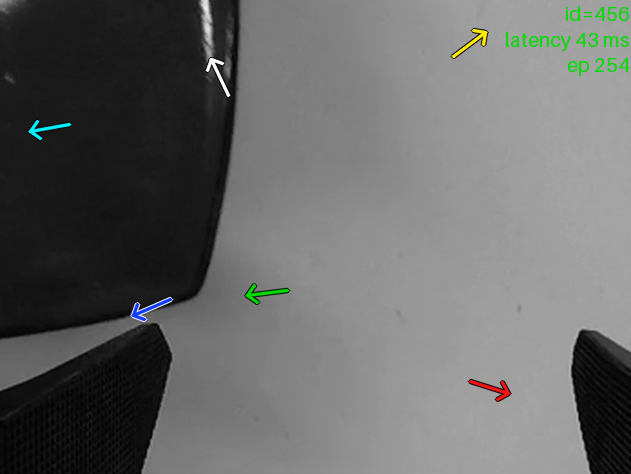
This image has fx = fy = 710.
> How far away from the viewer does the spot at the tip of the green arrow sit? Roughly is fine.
0.31 m
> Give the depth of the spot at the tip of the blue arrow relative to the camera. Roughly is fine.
0.27 m
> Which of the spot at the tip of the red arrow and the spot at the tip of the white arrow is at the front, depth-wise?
the spot at the tip of the white arrow
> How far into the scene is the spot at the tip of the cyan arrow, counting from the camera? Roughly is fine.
0.24 m
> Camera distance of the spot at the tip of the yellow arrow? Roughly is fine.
0.32 m
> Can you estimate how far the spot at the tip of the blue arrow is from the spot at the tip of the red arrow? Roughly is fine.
0.22 m
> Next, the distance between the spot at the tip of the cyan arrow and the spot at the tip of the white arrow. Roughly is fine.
0.07 m
